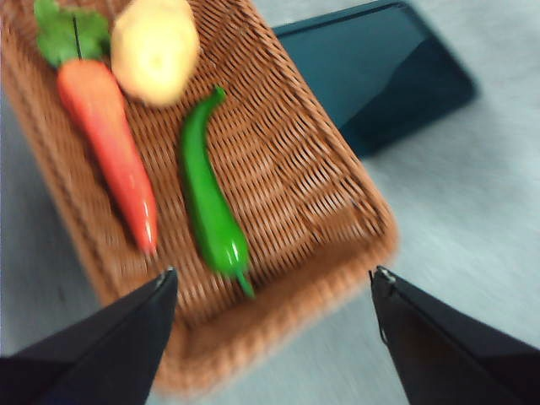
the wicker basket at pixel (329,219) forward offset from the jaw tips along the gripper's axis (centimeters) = 17
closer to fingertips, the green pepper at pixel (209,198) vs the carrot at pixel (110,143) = green pepper
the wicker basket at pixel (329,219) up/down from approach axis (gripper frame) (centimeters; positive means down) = 5
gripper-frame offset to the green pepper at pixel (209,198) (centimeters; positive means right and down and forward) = (-5, 2, 14)
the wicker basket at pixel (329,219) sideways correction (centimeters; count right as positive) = 4
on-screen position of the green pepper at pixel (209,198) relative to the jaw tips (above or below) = above
